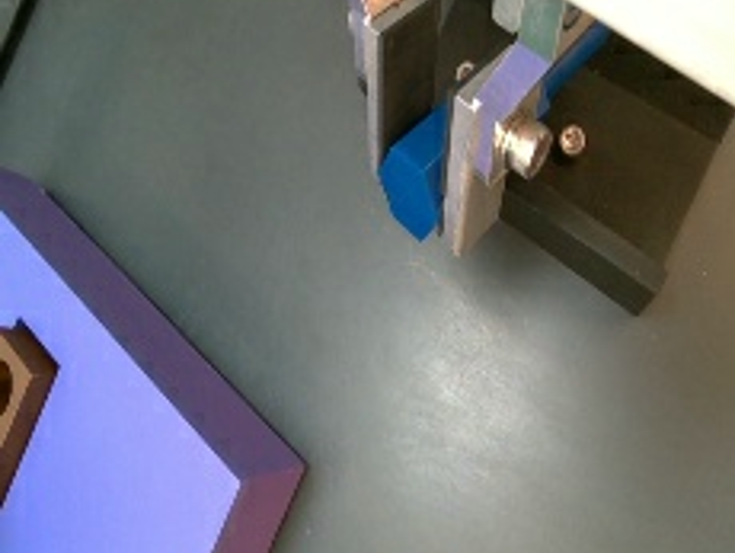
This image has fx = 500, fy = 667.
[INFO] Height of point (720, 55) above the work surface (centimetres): 15
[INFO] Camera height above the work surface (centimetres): 22
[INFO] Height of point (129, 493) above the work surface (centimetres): 5
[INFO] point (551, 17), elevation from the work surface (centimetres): 12
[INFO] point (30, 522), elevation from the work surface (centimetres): 5
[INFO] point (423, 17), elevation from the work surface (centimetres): 9
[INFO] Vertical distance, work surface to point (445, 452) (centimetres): 0
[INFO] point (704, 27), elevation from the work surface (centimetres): 15
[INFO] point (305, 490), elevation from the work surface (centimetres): 0
